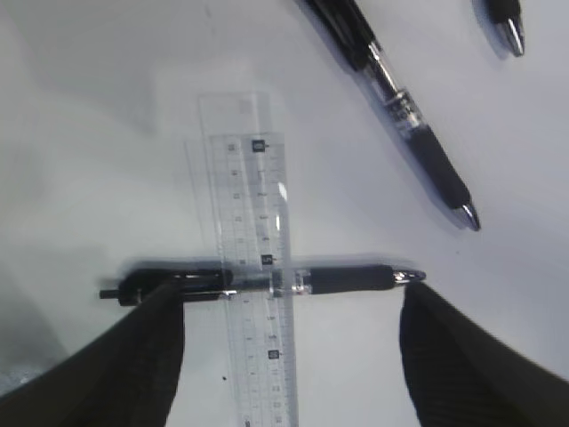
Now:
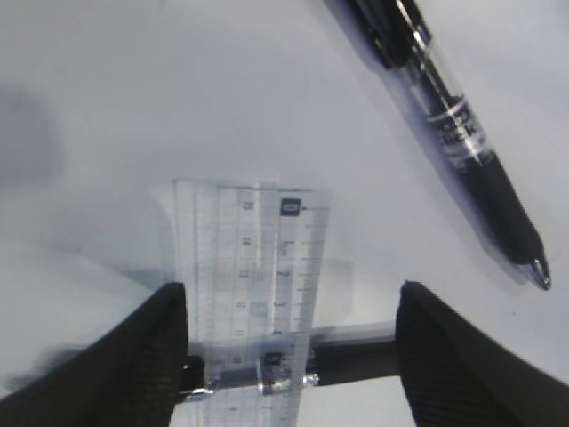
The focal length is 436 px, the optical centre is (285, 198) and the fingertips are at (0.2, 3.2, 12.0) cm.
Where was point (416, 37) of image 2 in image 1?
[370, 49]
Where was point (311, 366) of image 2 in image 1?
[308, 280]
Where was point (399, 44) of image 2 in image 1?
[360, 54]
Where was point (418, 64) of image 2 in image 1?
[373, 66]
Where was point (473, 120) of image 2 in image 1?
[412, 104]
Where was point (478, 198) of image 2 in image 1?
[420, 159]
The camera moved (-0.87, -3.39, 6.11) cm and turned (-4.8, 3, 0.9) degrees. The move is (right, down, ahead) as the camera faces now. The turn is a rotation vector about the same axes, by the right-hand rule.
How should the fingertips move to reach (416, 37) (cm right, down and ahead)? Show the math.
Same point in image 1: (370, 49)
Lens distortion: small
Without the rotation = (370, 49) rotated by (4.8, -3, -0.9) degrees = (346, 7)
Parallax in x = 346 − 416 = -70 px
Pixels from centre = 346 − 285 = 61 px
Depth = (focal length × move right − pixels from centre × move ahead) ÷ parallax = (436 × (-0.87) − 61 × 6.11) ÷ (-70) = (-379.32 − 372.71) ÷ (-70) = -752.03 ÷ (-70) = 10.7 cm
Right of the camera = (x − centre x) × depth ÷ focal length = (416 − 285) × 10.7 ÷ 436 = 3.2 cm
Down from the camera = (y − centre y) × depth ÷ focal length = (37 − 198) × 10.7 ÷ 436 = -4.0 cm
From the fingertips = (right, down, depth) − fingertips = (3.2, -4.0, 10.7) − (0.2, 3.2, 12.0) = (3.0, -7.2, -1.3) cm
If I closed now, would that point be between the fingertips? no
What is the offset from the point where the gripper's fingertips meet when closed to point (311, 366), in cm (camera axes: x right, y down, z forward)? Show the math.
Same point in image 1: (308, 280)
Lens distortion: small
Without the rotation = (308, 280) rotated by (4.8, -3, -0.9) degrees = (286, 242)
Parallax in y = 242 − 366 = -124 px
Pixels from centre = 242 − 198 = 44 px
Depth = (focal length × move down − pixels from centre × move ahead) ÷ parallax = (436 × (-3.39) − 44 × 6.11) ÷ (-124) = (-1478.04 − 268.84) ÷ (-124) = -1746.88 ÷ (-124) = 14.1 cm
Right of the camera = (x − centre x) × depth ÷ focal length = (311 − 285) × 14.1 ÷ 436 = 0.8 cm
Down from the camera = (y − centre y) × depth ÷ focal length = (366 − 198) × 14.1 ÷ 436 = 5.4 cm
From the fingertips = (right, down, depth) − fingertips = (0.8, 5.4, 14.1) − (0.2, 3.2, 12.0) = (0.6, 2.2, 2.1) cm
If I closed now, would that point be between the fingertips? no
